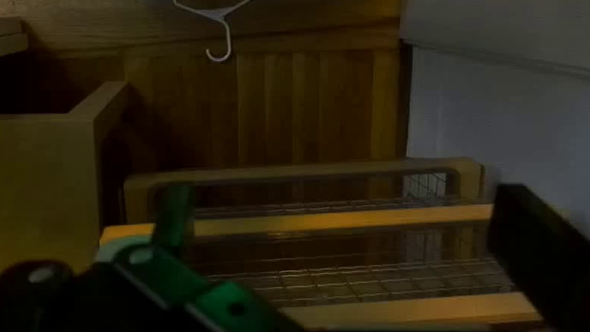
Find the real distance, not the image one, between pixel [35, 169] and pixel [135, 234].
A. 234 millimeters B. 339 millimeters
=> A.
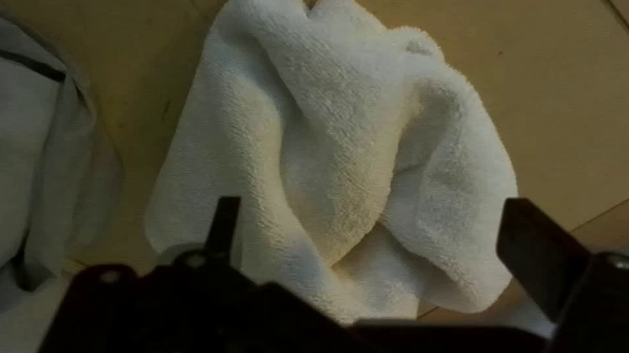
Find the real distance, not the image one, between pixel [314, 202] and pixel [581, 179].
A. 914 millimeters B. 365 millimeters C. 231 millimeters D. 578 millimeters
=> C.
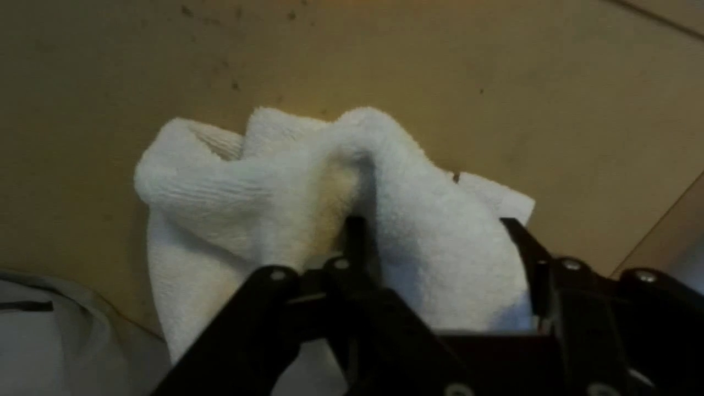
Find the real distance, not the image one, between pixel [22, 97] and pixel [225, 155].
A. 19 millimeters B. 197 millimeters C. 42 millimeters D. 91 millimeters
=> D.
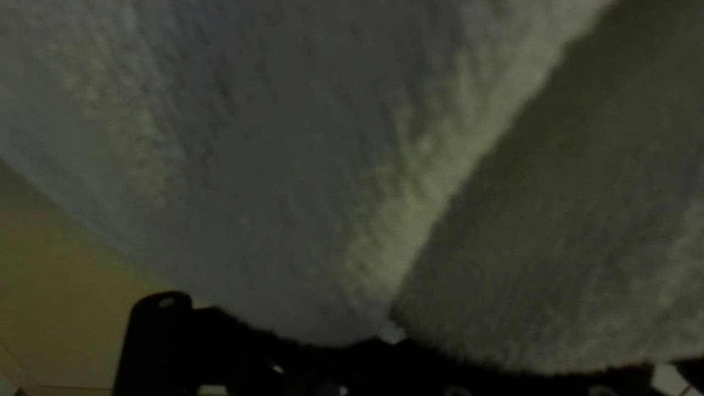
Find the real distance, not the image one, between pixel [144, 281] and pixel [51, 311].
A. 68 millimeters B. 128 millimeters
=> A.
